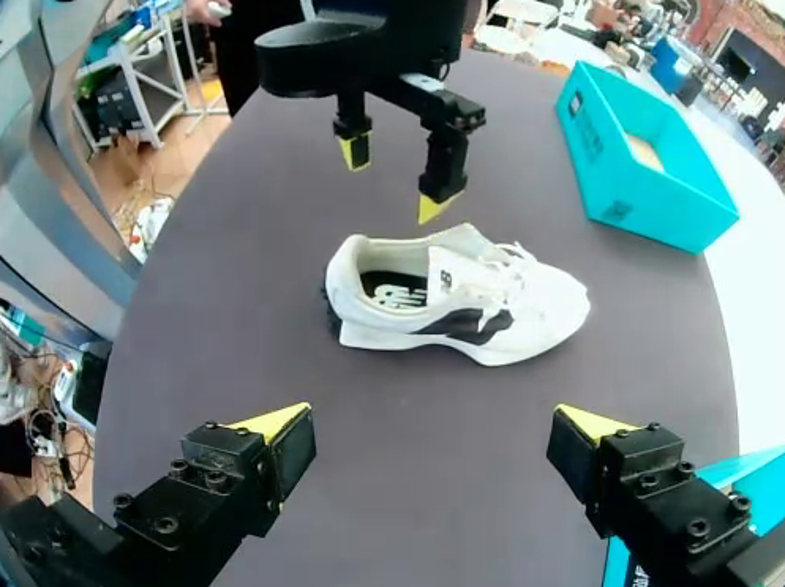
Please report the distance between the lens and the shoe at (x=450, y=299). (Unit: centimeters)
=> ~27.6 cm.
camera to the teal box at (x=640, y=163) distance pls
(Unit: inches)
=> ~14.7 in.
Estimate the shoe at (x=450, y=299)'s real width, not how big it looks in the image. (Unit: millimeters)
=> ~124 mm.
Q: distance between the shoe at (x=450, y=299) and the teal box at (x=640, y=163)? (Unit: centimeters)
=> ~34.3 cm.
